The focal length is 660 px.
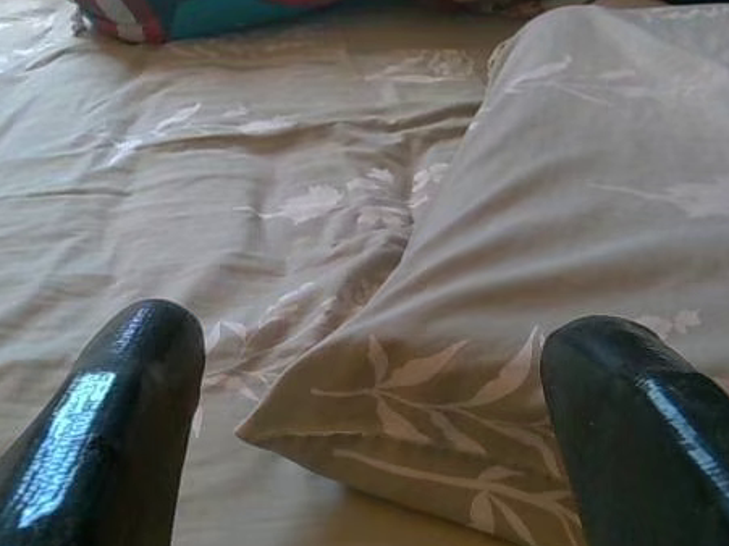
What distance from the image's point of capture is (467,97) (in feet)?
2.50

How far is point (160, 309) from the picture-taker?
3.75 inches

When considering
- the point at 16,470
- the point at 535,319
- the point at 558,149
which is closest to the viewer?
the point at 16,470

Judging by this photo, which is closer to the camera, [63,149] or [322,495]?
[322,495]

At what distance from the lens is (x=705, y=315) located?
0.33m

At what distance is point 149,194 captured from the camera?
61.8 centimetres

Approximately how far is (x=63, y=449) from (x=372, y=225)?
0.53 meters

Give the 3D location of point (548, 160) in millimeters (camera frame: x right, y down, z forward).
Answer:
(130, -78, 468)

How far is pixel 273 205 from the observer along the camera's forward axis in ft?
2.00

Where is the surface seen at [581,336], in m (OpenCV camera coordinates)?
(0.033, 0.010, 0.098)

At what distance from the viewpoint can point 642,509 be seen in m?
0.08

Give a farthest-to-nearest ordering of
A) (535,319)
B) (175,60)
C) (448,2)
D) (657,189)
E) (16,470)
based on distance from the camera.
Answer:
(448,2)
(175,60)
(657,189)
(535,319)
(16,470)

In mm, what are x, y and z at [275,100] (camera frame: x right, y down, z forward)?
(-105, -200, 763)

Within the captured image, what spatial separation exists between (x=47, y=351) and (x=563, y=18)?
589 mm

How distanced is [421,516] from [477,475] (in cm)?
4.5

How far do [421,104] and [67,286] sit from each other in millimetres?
440

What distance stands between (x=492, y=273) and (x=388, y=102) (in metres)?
0.44

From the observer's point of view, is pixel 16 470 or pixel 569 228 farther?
pixel 569 228

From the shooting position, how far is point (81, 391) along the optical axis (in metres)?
0.07

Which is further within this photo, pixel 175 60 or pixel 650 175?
pixel 175 60

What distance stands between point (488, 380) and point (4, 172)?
558mm

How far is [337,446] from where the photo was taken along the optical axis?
1.164 ft

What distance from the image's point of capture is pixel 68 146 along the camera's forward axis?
0.68 metres
